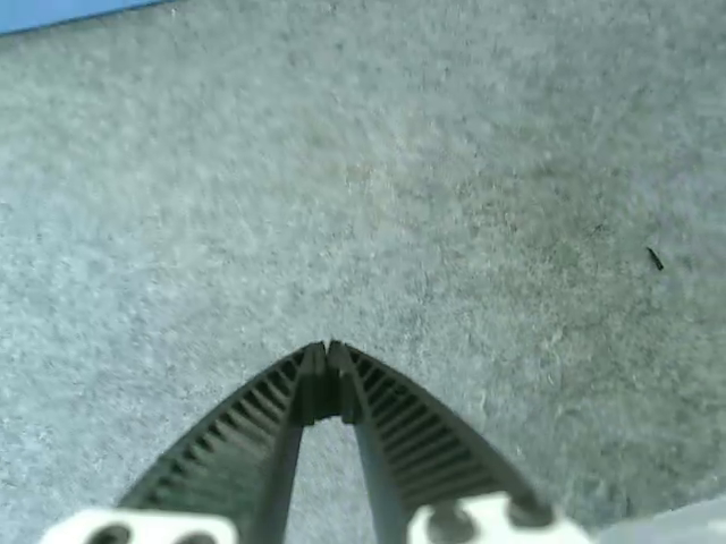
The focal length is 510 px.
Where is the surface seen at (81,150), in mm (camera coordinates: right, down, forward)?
(-152, -65, 289)

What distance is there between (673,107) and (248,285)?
24.8 centimetres

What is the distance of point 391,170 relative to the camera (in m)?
0.28

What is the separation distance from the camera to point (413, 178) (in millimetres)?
283

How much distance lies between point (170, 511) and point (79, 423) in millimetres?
246

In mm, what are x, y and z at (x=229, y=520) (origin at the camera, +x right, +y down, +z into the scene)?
(-17, 36, 73)

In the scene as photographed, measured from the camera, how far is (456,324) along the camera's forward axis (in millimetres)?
279

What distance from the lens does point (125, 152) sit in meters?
0.29

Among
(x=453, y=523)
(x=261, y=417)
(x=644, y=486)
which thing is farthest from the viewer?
(x=644, y=486)

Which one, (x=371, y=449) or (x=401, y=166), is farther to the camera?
(x=401, y=166)

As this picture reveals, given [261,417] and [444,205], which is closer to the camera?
[261,417]

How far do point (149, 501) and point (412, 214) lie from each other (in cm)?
22.3

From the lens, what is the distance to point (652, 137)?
10.95 inches

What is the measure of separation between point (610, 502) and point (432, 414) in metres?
0.23

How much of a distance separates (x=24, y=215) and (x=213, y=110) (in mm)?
120

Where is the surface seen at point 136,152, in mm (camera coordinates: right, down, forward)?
(-120, -64, 287)

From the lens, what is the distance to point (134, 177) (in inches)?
11.25

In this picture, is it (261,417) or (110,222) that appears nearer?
(261,417)

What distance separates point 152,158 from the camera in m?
0.29

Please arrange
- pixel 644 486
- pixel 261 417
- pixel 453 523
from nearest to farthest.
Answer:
1. pixel 453 523
2. pixel 261 417
3. pixel 644 486

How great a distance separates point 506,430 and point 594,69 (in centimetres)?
20.0

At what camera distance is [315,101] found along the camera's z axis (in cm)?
28.7

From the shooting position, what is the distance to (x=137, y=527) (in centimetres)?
6.8
